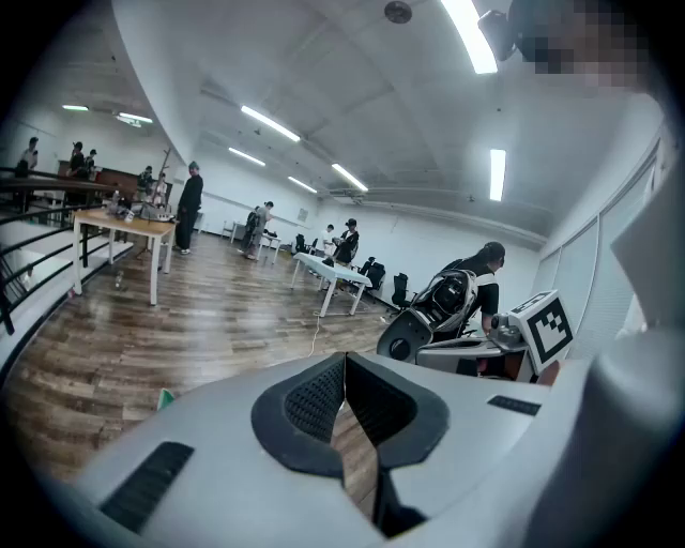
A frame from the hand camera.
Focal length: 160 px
### Assess if the surface at (x=421, y=229) is at a larger distance from the camera than the surface at (x=287, y=304).
yes

### Which is closer to where the photo was taken from, the surface at (x=392, y=152) or the surface at (x=222, y=202)?
the surface at (x=392, y=152)

### Say the depth of the surface at (x=467, y=244). Roughly is fine.
3.3 meters

### How far back from the lens is the surface at (x=445, y=171)? Roughly is fine.
3.2 meters

### Is the surface at (x=286, y=293) less than 2 meters out from the lens?
no

### How far are the surface at (x=287, y=304) and the surface at (x=445, y=171) from each other? Roughly is fine.
4.5 meters

